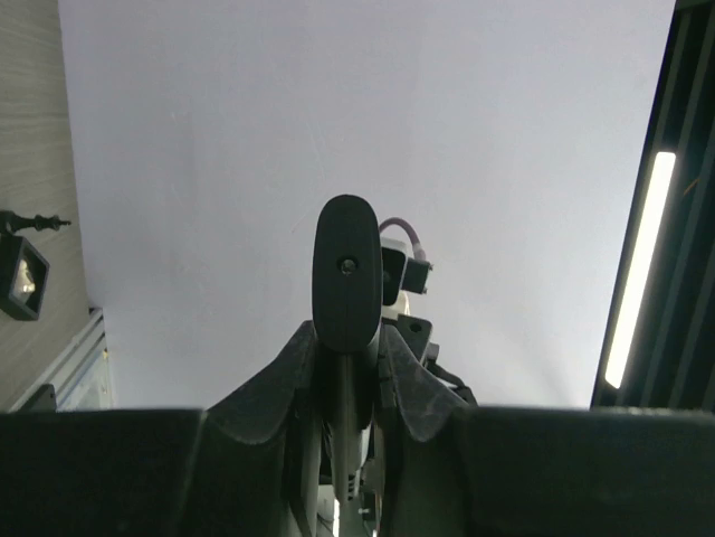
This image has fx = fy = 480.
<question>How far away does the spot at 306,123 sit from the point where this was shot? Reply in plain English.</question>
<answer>Depth: 74 cm.</answer>
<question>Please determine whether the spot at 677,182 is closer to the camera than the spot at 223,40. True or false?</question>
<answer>False.</answer>
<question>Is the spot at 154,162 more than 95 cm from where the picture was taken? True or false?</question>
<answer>False.</answer>
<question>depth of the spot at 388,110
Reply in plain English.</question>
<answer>I'd estimate 76 cm.</answer>
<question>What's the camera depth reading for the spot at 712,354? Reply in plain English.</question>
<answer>205 cm or so.</answer>
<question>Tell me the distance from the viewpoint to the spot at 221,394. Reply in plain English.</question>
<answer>Around 85 cm.</answer>
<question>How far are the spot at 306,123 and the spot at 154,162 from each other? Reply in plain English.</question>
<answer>Approximately 23 cm.</answer>
